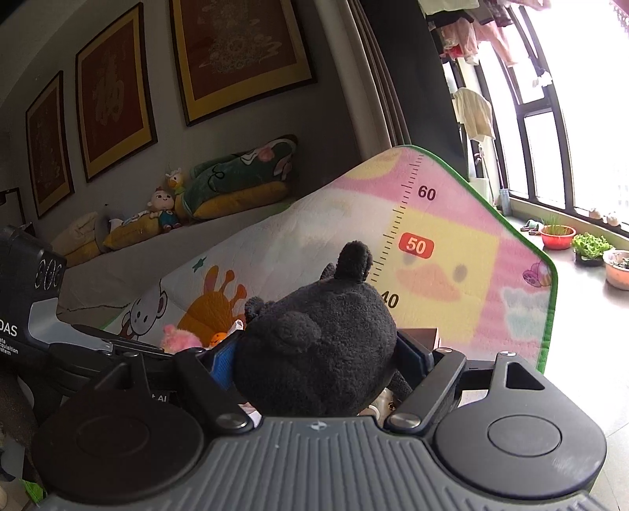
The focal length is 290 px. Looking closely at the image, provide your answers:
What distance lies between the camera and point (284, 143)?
1.074 meters

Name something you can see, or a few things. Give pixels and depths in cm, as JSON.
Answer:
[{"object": "black plush toy", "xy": [315, 349], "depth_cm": 9.6}]

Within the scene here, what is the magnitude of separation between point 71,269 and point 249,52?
1.731 m

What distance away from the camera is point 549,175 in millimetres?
2028

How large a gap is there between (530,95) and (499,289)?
2.792m

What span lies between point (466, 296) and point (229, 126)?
130.4cm

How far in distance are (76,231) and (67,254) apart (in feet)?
0.735

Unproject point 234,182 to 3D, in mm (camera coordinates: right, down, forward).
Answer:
(-333, -330, 1101)

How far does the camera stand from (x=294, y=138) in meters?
1.209

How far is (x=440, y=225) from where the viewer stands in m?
0.462

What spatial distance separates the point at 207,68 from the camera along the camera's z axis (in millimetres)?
1172

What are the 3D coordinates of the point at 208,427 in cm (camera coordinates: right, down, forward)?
(-2.4, 3.6, 5.4)

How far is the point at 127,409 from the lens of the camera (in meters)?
0.053

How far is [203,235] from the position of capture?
1.224 m

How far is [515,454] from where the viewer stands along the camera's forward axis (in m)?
0.039

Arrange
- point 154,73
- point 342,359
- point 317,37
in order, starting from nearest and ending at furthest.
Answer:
point 342,359
point 317,37
point 154,73

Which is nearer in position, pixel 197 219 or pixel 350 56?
pixel 350 56

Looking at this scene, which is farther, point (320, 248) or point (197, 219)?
point (197, 219)
